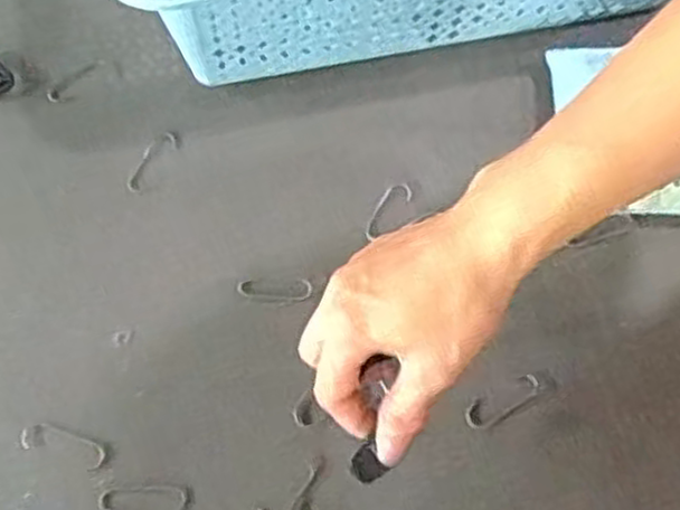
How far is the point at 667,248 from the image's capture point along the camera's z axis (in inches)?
19.04

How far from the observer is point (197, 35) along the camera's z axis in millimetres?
471

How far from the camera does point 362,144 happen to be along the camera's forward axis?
0.511 m

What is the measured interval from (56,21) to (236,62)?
14.9cm

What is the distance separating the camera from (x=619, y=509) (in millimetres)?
422

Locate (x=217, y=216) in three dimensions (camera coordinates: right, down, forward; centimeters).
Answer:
(-7.3, -2.3, 49.6)

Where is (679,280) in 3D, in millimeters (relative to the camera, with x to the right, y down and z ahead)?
(191, 14, 477)

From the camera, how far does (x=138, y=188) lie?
503 mm

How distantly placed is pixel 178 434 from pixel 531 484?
184mm

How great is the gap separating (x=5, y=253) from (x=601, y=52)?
37.8 cm

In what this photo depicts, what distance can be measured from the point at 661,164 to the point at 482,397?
169 mm

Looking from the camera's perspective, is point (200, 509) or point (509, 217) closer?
point (509, 217)

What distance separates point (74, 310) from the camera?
0.468 meters

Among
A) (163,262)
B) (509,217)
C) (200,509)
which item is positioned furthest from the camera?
(163,262)

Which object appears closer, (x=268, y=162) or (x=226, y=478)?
(x=226, y=478)

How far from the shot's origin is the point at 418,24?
0.513 meters

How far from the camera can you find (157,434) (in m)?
0.437

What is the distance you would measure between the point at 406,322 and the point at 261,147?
20.6cm

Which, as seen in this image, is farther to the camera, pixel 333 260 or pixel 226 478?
pixel 333 260

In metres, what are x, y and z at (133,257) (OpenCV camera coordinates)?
(-0.121, 0.002, 0.482)

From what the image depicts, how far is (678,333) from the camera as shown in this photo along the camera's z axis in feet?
1.515

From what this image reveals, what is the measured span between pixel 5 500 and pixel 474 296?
0.867ft

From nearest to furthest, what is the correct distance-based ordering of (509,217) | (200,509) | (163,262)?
1. (509,217)
2. (200,509)
3. (163,262)
